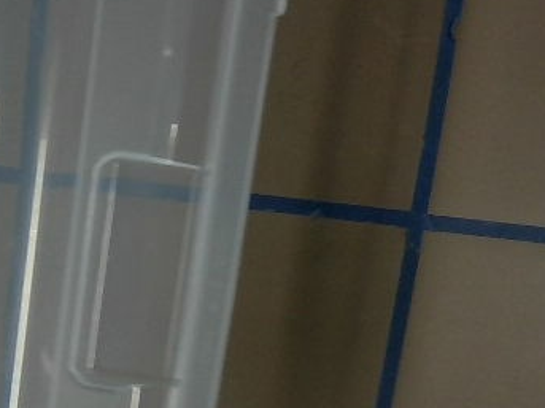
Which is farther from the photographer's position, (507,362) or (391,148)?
(507,362)

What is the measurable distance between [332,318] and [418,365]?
63mm

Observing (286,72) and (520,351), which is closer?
(286,72)

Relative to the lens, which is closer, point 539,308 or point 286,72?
point 286,72

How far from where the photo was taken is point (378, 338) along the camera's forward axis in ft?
1.537

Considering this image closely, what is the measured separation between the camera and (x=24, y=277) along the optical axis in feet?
1.437

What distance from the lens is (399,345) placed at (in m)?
0.470

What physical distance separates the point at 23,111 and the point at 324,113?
0.584 feet

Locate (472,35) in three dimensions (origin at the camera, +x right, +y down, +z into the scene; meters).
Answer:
(0.115, -0.097, 0.445)

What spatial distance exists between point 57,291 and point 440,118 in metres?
0.252

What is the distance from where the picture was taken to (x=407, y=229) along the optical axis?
18.08 inches

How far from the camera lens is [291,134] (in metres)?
0.443

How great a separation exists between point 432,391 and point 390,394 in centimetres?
2.7

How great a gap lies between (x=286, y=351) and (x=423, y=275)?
9.6 centimetres

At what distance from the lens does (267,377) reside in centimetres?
46.5

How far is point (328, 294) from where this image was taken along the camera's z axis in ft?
1.510

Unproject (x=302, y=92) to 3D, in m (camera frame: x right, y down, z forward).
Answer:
(0.017, -0.065, 0.439)

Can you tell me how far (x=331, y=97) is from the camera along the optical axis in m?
0.442

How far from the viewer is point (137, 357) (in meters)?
0.454

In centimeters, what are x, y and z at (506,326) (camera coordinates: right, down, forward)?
(14.3, 7.6, 47.5)

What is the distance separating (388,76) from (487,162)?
7.9 cm
